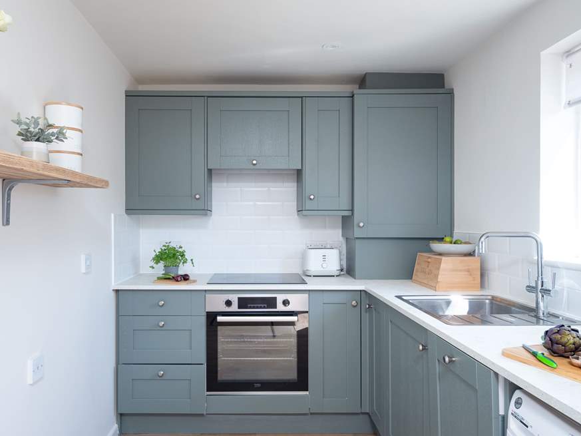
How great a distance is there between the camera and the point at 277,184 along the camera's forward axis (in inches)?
128

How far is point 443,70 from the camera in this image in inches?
119

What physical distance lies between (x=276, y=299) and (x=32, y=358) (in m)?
1.44

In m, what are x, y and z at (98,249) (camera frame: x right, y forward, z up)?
(-1.10, 2.27, -0.18)

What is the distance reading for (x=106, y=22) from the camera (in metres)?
2.11

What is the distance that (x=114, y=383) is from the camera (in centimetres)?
253

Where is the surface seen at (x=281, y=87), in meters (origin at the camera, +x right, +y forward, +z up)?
(-0.08, 3.19, 1.00)

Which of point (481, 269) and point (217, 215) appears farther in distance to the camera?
point (217, 215)

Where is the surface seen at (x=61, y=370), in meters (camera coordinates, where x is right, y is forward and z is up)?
(-1.04, 1.79, -0.69)

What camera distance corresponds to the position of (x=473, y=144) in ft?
8.78

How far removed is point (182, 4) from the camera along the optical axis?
197 cm

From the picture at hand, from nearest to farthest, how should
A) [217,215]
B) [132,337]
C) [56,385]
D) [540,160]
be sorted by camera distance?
[56,385] → [540,160] → [132,337] → [217,215]

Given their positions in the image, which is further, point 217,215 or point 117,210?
point 217,215

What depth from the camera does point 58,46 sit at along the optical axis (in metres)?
1.77

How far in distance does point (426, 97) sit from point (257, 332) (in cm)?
194

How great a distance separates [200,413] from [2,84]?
7.12ft

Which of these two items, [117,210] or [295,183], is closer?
[117,210]

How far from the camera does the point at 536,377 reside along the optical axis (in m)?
1.20

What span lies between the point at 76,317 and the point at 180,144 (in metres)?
1.36

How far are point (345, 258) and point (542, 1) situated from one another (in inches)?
76.6

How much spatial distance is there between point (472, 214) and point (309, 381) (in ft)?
4.79

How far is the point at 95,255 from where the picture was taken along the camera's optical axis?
223 cm

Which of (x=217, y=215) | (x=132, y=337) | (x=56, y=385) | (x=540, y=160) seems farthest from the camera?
(x=217, y=215)
